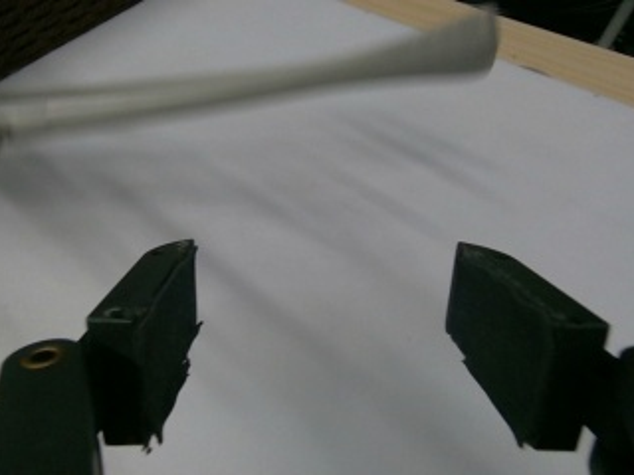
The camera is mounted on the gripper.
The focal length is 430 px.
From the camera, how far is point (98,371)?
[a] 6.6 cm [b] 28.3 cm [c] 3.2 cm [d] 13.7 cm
[a]
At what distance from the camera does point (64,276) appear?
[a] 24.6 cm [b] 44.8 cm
[a]
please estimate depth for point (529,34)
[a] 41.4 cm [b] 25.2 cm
[a]
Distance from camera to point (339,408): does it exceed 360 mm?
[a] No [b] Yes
[a]
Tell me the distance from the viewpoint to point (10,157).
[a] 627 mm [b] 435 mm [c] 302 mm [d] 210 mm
[c]
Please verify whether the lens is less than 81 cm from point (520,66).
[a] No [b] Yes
[b]
